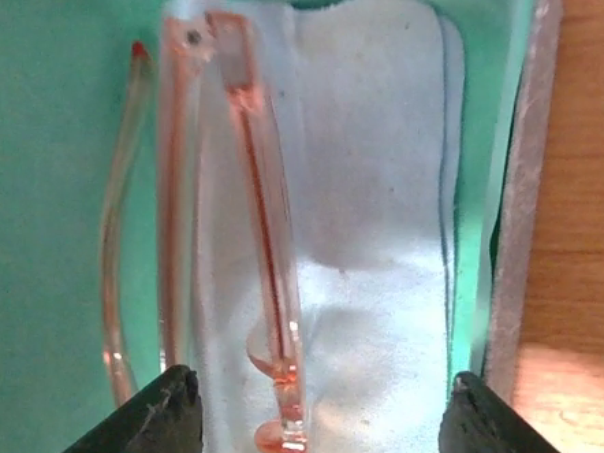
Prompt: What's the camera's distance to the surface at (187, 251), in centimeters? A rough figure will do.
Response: 12

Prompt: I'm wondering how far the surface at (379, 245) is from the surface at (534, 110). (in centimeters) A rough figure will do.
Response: 4

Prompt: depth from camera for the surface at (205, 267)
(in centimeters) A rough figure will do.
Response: 12

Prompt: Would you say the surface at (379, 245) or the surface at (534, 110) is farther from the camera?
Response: surface at (379, 245)

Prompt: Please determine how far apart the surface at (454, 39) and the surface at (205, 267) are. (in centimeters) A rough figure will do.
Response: 7

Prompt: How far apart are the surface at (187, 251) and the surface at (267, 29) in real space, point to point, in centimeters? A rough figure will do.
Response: 5

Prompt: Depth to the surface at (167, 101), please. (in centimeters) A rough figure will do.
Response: 11

